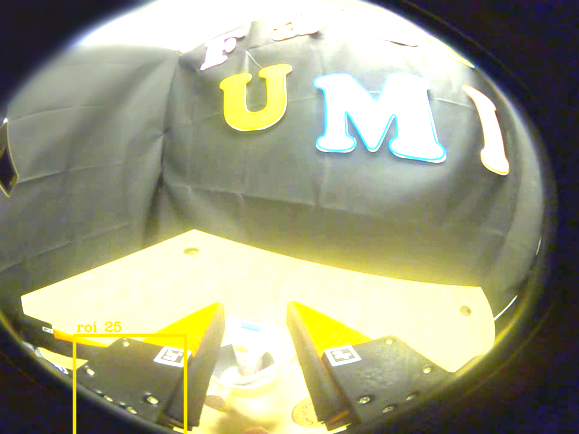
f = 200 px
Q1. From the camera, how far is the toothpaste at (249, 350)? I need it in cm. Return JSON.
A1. {"answer_cm": 12.1}

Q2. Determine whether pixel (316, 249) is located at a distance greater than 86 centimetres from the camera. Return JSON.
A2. {"answer": false}

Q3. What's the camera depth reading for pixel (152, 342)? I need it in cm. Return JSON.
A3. {"answer_cm": 5.8}

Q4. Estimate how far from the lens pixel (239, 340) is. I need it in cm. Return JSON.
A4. {"answer_cm": 12.1}

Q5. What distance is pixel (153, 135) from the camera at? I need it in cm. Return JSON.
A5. {"answer_cm": 67.6}

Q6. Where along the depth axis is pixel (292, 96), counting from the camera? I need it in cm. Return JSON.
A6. {"answer_cm": 51.1}

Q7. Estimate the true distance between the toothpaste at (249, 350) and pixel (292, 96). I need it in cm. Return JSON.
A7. {"answer_cm": 68.5}

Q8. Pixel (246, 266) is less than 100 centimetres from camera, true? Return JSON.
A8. {"answer": true}

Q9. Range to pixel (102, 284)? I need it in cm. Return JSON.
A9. {"answer_cm": 29.7}

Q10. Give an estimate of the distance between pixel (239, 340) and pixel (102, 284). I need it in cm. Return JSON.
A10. {"answer_cm": 48.7}

